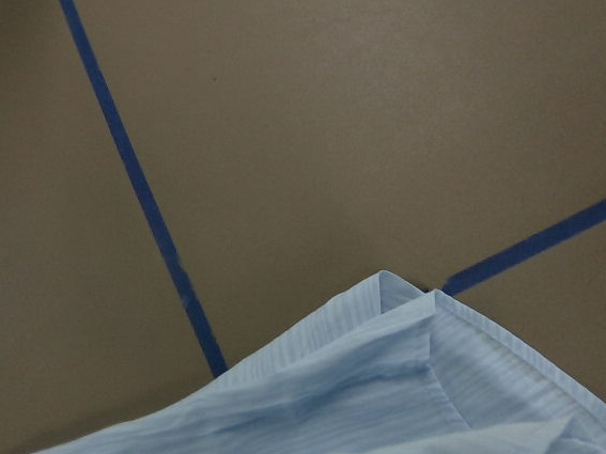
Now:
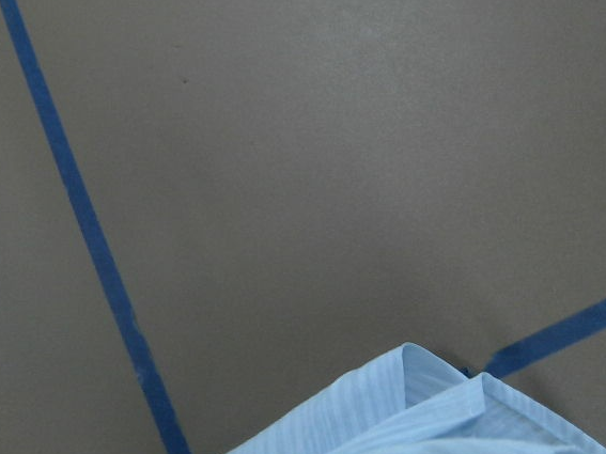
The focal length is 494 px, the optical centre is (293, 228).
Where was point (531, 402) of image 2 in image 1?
[474, 312]
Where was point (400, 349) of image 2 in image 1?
[377, 275]
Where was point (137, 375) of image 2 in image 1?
[181, 301]
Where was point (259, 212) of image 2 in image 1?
[272, 178]
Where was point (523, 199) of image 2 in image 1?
[471, 164]
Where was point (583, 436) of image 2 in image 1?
[511, 337]
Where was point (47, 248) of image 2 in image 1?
[110, 209]
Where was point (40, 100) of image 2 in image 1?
[101, 96]
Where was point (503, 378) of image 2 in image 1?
[454, 295]
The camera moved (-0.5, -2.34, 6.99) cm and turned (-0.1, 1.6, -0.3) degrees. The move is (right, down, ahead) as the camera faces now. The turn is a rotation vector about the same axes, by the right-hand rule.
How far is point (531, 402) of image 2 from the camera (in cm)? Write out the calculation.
In image 1: (474, 312)
Lens distortion: small
With the camera's turn undone = (474, 312) rotated by (0.1, -1.6, 0.3) degrees = (458, 311)
Disparity in y = 311 - 402 = -91 px
Pixels from centre = 311 - 228 = 83 px
Depth = (focal length × move down - pixels from centre × move ahead) / disparity = (494 × (-2.34) - 83 × 6.99) / (-91) = (-1155.96 - 580.17) / (-91) = -1736.13 / (-91) = 19.1 cm
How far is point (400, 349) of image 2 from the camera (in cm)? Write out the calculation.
In image 1: (377, 275)
Lens distortion: small
With the camera's turn undone = (377, 275) rotated by (0.1, -1.6, 0.3) degrees = (363, 274)
Disparity in y = 274 - 349 = -75 px
Pixels from centre = 274 - 228 = 46 px
Depth = (focal length × move down - pixels from centre × move ahead) / disparity = (494 × (-2.34) - 46 × 6.99) / (-75) = (-1155.96 - 321.54) / (-75) = -1477.5 / (-75) = 19.7 cm
